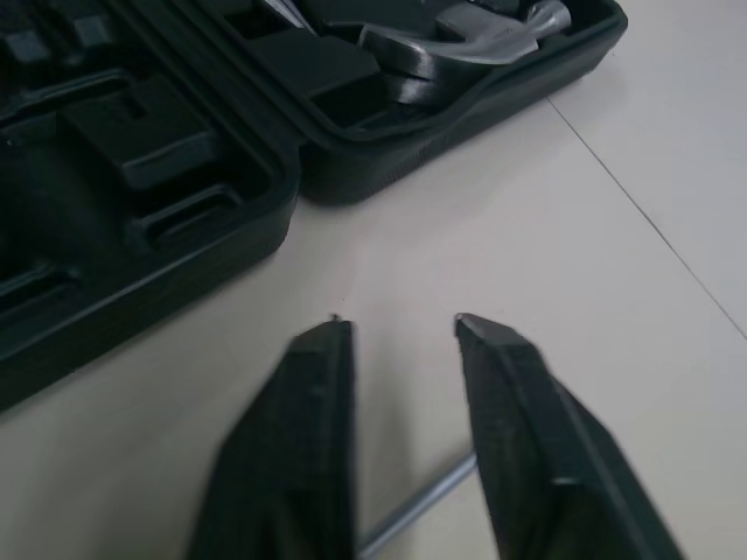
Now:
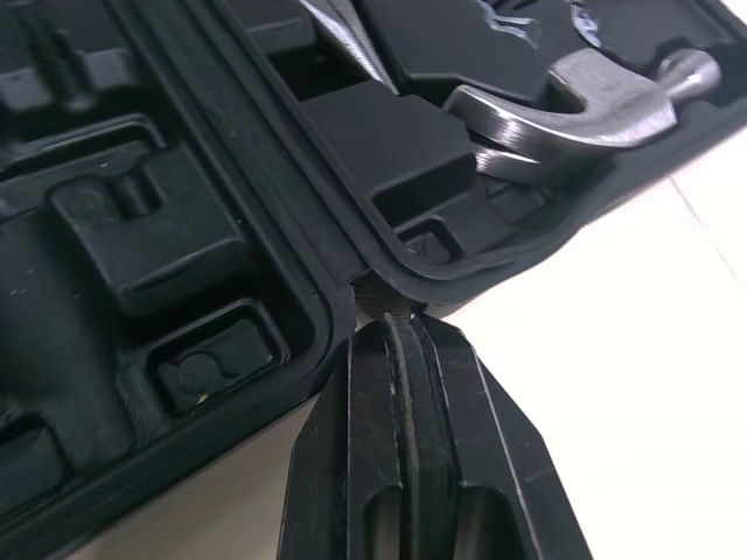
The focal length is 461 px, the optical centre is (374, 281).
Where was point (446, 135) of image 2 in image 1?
[358, 61]
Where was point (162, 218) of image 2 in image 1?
[150, 120]
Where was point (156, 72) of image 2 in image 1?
[131, 29]
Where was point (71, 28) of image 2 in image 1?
[60, 3]
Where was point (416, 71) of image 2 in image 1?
[332, 21]
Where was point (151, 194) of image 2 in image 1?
[139, 105]
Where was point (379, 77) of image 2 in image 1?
[303, 26]
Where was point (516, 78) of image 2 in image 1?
[409, 22]
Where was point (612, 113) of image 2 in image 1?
[486, 42]
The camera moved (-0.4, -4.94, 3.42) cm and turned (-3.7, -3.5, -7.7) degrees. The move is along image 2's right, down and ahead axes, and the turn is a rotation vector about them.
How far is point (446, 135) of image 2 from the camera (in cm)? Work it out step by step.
In image 1: (358, 61)
Lens distortion: small
Without the rotation = (358, 61) rotated by (3.7, 3.5, 7.7) degrees = (419, 25)
Parallax in y = 25 - 135 = -110 px
Pixels from centre = 25 - 281 = -256 px
Depth = (focal length · move down - pixels from centre · move ahead) / parallax = (461 · (-4.94) - (-256) · 3.42) / (-110) = (-2277.34 - (-875.52)) / (-110) = -1401.82 / (-110) = 12.7 cm
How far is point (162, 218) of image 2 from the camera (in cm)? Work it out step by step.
In image 1: (150, 120)
Lens distortion: small
Without the rotation = (150, 120) rotated by (3.7, 3.5, 7.7) degrees = (204, 64)
Parallax in y = 64 - 218 = -154 px
Pixels from centre = 64 - 281 = -217 px
Depth = (focal length · move down - pixels from centre · move ahead) / parallax = (461 · (-4.94) - (-217) · 3.42) / (-154) = (-2277.34 - (-742.14)) / (-154) = -1535.2 / (-154) = 10.0 cm
